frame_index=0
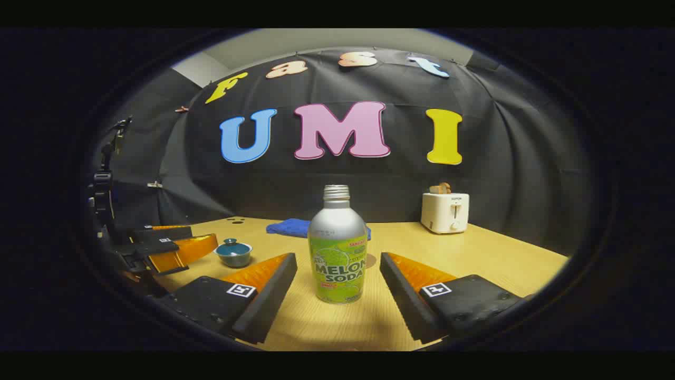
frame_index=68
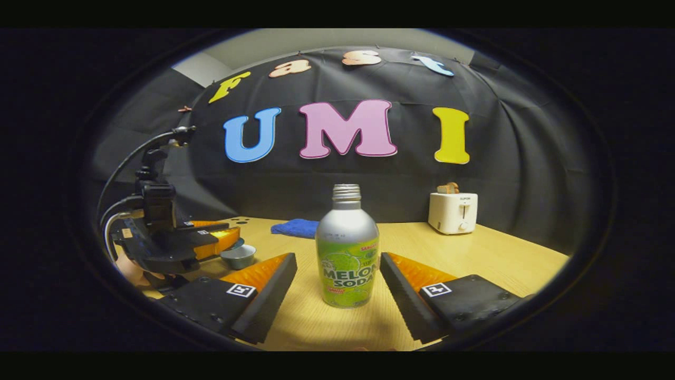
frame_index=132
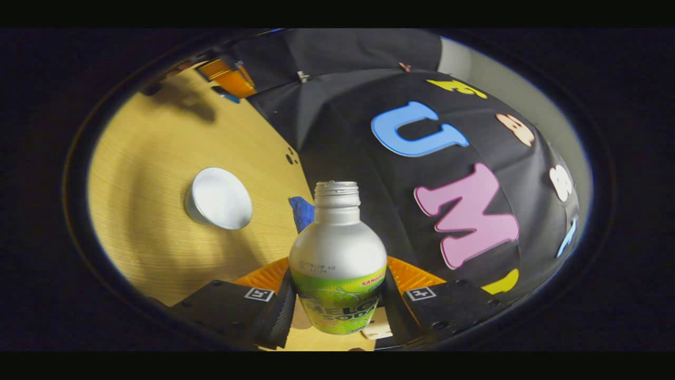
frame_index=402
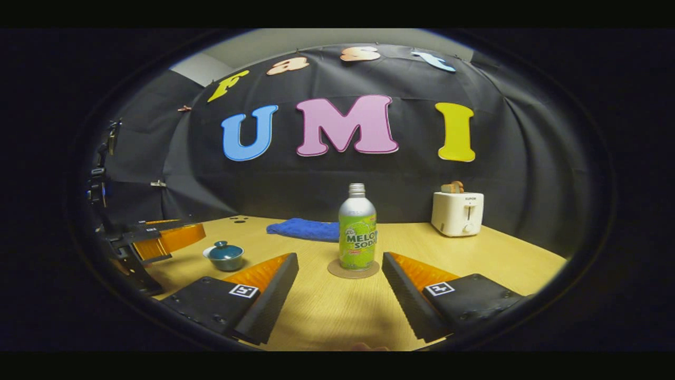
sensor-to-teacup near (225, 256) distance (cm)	25.6
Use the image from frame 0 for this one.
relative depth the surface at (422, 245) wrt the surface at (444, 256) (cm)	8.7
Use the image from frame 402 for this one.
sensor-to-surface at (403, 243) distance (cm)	42.9
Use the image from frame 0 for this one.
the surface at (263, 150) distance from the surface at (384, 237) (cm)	61.1
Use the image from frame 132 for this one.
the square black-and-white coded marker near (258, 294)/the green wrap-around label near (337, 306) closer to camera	square black-and-white coded marker
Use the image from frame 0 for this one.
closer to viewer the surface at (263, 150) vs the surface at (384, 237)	surface at (384, 237)
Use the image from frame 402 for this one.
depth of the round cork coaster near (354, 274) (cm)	28.0
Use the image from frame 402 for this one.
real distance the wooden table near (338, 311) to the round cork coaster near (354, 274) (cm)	10.8
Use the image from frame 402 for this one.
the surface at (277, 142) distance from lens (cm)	62.3
